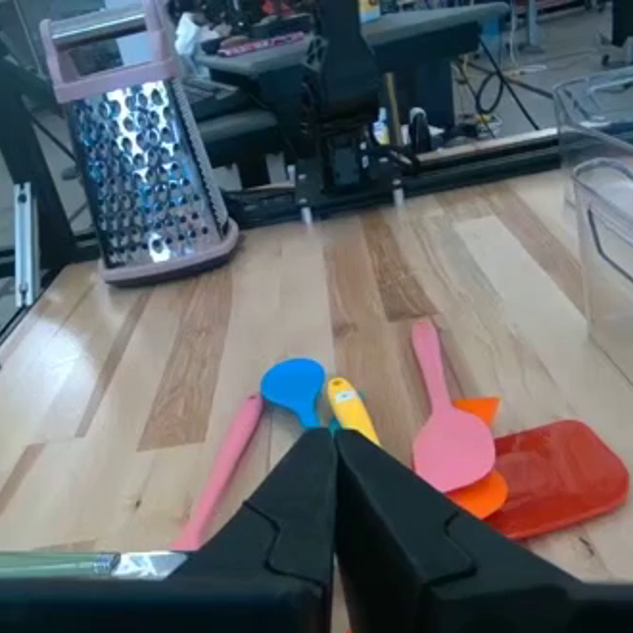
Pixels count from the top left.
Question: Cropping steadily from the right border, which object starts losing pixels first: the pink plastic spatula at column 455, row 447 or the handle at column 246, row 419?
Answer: the pink plastic spatula

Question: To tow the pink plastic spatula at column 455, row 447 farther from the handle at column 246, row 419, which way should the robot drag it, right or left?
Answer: right

